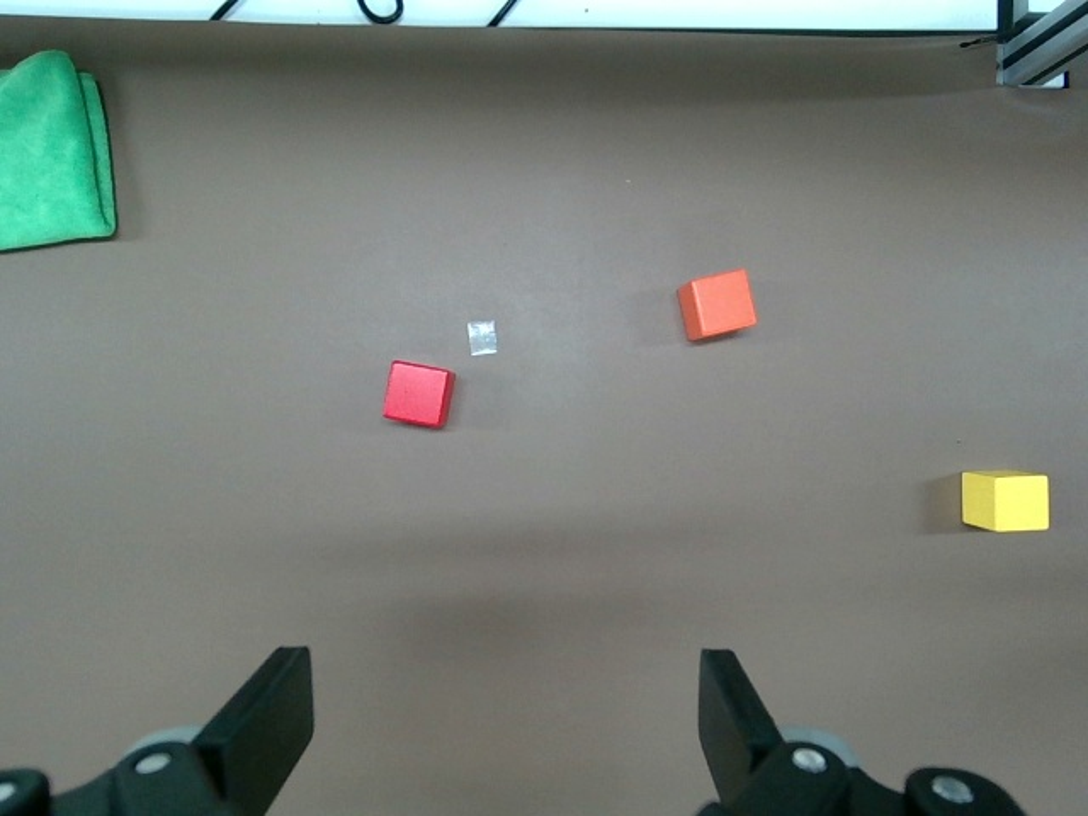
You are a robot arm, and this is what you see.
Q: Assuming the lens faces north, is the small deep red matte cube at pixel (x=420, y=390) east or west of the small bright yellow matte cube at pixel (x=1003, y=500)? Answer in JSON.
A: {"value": "west"}
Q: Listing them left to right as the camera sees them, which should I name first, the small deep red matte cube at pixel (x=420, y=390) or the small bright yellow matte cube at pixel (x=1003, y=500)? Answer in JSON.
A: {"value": "the small deep red matte cube"}
